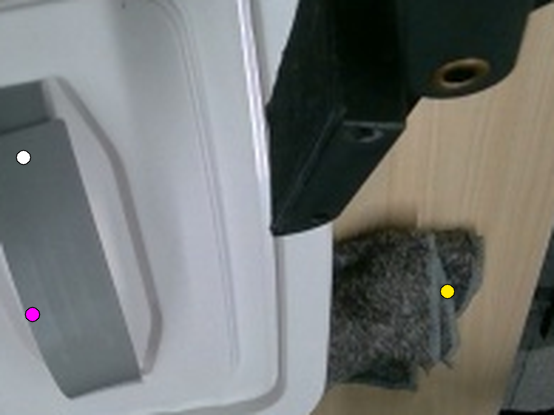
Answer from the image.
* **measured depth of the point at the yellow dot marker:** 37.7 cm
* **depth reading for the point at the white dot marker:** 14.7 cm
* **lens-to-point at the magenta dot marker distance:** 15.2 cm
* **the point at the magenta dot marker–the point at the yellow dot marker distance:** 27.7 cm
